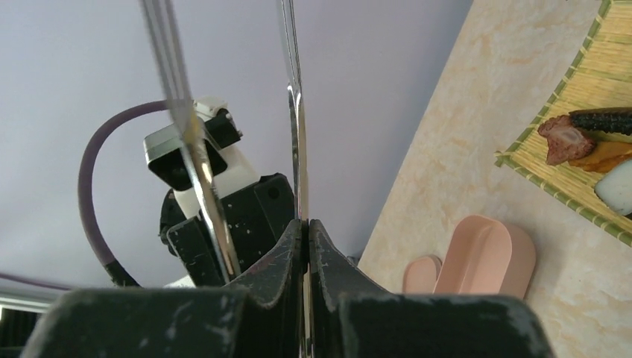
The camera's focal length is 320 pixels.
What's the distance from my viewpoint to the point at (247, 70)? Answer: Close to 65.4cm.
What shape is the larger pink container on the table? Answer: It is a rectangle with rounded corners.
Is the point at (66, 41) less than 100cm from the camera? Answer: yes
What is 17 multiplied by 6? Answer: 102
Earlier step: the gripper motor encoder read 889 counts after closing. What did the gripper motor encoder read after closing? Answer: 889 counts
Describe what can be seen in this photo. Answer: A dark gripper points into the scene from the bottom, with another black and white robot arm and its cable on the left. On the right is a pale tabletop with a pink open container and a woven mat holding several food-like items. A plain grey surface fills much of the background.
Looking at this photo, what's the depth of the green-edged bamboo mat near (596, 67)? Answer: Roughly 34.8cm from the viewpoint.
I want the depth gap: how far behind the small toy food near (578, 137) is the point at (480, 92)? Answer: Depth difference is 20.5cm.
